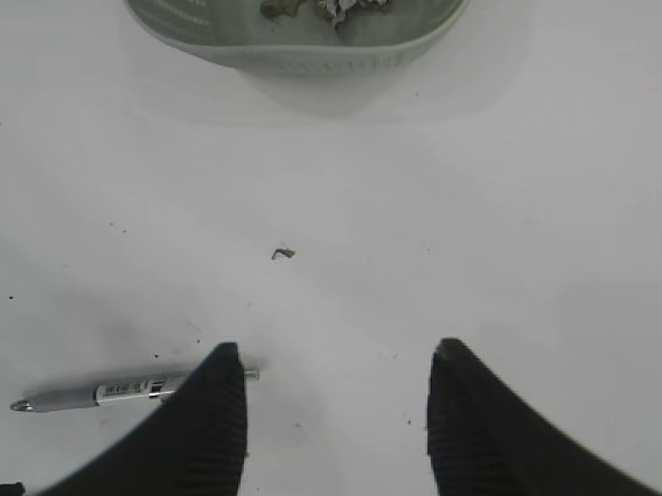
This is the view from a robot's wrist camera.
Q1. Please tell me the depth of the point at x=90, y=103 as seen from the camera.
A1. Somewhere near 335mm.

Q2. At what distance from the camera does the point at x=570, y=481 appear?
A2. Its depth is about 70mm.

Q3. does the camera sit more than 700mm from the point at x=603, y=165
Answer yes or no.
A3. No

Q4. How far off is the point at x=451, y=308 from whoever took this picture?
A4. The depth is 325mm.

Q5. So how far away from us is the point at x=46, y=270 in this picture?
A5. That's 346mm.

